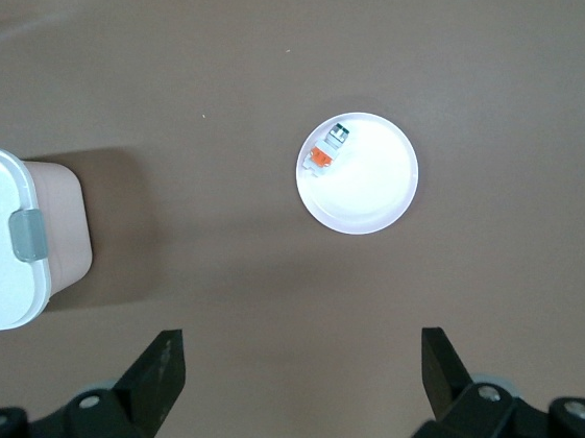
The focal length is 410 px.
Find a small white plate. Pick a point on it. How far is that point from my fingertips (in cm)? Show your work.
Where the fingertips would meet: pixel (303, 336), depth ~ 16.4 cm
Small white plate: pixel (365, 190), depth ~ 62.6 cm
Ahead = object depth - fingertip depth = 62.6 - 16.4 = 46.2 cm
Right of the fingertips ~ 6.6 cm
Down from the fingertips ~ -5.8 cm
Total distance = sqrt(ahead**2 + right**2 + down**2) = sqrt(46.2**2 + 6.6**2 + (-5.8)**2) = 47.0 cm
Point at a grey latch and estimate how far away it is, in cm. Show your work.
Position in the image: (27, 223)
Edge pixels: (24, 211), (32, 261)
Apparent size = sqrt((32 - 24)**2 + (261 - 211)**2) = 51 px
Actual size ~ 6.4 cm
Distance from the camera = focal length * actual size / apparent size = 410 * 6.4 / 51 = 51.5 cm
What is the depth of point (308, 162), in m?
0.609
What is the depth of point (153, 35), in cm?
63.0
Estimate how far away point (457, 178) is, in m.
0.618
